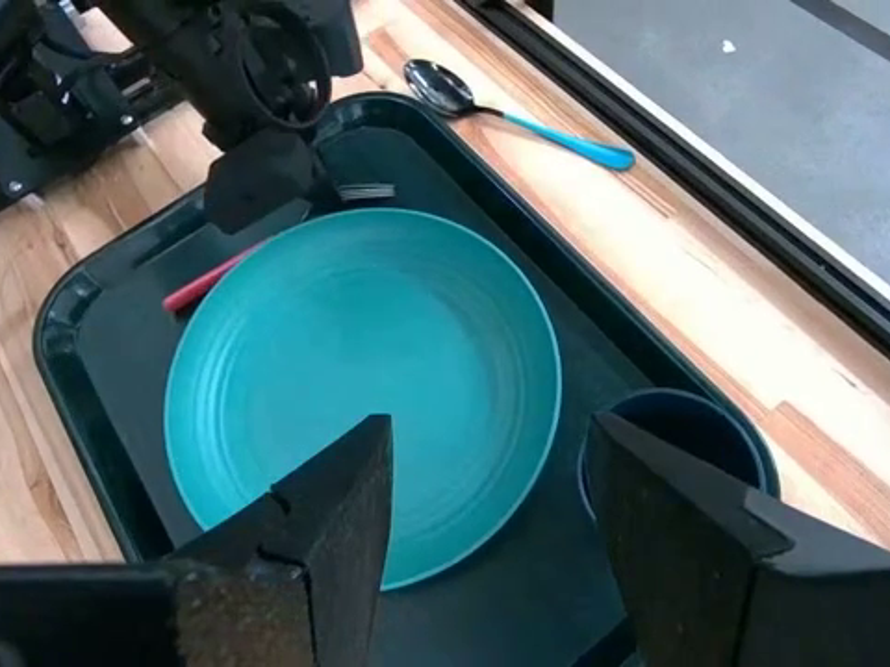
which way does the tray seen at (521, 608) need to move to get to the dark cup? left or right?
right
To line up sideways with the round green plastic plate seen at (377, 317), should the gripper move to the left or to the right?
left
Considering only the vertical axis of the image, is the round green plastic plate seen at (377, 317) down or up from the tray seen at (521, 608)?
up
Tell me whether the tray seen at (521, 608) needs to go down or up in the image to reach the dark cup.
up
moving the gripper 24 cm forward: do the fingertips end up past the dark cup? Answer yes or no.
yes
